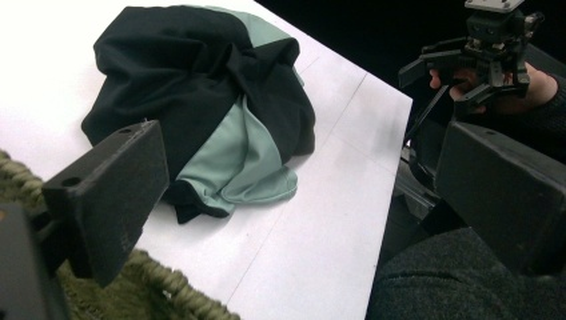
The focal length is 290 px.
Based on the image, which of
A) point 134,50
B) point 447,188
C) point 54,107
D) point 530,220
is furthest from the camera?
point 54,107

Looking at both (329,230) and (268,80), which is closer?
(329,230)

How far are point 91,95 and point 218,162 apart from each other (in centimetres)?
15.8

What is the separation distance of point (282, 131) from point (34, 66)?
25.3cm

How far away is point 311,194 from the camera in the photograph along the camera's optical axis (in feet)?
1.030

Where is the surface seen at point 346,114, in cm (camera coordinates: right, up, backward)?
(10.1, 7.1, -45.2)

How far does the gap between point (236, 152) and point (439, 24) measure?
3.460 ft

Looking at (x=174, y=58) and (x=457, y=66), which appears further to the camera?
(x=457, y=66)

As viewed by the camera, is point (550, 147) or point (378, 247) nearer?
point (378, 247)

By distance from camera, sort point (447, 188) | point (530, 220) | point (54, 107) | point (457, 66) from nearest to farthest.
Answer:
point (530, 220), point (447, 188), point (54, 107), point (457, 66)

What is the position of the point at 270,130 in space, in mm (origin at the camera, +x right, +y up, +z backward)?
(-10, 26, -255)

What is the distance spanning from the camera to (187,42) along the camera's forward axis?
0.839 ft

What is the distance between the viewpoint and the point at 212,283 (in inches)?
8.40

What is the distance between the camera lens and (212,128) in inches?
9.33

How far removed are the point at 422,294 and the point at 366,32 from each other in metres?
1.084

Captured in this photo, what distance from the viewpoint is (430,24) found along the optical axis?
1008 mm

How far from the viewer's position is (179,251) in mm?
219

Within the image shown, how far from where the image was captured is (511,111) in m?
0.402

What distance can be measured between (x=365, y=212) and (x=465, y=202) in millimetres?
251

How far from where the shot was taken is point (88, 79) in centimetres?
29.9

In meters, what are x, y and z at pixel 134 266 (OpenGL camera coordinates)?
(-0.052, -0.038, -0.101)

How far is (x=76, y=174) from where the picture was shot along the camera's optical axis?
6.0cm

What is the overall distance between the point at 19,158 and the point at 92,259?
0.226 meters
